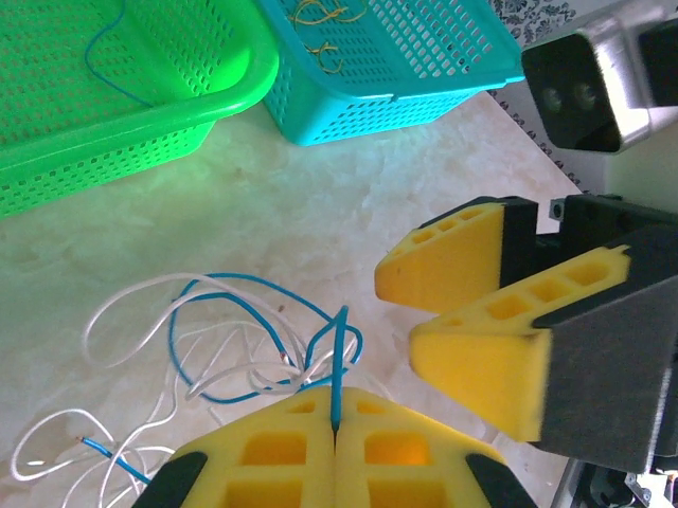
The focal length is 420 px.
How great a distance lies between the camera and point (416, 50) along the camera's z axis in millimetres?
464

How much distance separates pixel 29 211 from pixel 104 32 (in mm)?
169

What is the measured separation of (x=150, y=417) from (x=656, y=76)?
0.894 feet

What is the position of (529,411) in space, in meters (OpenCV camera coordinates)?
(0.049, 0.039, 0.104)

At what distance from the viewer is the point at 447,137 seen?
0.469 meters

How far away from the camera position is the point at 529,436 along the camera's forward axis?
0.347ft

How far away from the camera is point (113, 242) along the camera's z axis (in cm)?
27.2

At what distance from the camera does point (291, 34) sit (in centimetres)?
26.9

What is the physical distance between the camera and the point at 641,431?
0.107 meters

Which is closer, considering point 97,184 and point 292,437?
point 292,437

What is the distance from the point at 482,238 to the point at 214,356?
18.1 centimetres

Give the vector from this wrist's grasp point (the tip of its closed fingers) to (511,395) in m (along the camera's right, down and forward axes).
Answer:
(0.045, 0.001, 0.011)

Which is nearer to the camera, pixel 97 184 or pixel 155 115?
pixel 155 115

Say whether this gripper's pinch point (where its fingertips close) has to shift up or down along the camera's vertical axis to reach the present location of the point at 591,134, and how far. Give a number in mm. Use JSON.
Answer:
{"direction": "up", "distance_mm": 76}

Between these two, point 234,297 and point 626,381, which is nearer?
point 626,381

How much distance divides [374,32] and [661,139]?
1.396 ft

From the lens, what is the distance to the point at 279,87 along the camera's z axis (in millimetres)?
330

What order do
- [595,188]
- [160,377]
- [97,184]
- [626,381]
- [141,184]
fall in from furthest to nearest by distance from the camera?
[595,188]
[141,184]
[97,184]
[160,377]
[626,381]

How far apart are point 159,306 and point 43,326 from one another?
0.206 ft

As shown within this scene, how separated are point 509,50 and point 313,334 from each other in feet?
1.086

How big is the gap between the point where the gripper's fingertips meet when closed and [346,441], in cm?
2.6

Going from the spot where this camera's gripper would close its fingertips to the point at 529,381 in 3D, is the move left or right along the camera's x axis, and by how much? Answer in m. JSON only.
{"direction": "right", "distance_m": 0.047}

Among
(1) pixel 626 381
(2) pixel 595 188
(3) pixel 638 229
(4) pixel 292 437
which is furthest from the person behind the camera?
(2) pixel 595 188

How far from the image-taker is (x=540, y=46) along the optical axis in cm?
14.0

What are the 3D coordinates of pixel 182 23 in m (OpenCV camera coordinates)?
(-0.111, -0.174, 0.307)

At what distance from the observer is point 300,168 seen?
36.2 centimetres

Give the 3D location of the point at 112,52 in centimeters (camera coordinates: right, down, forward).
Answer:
(-17.4, -16.3, 32.8)
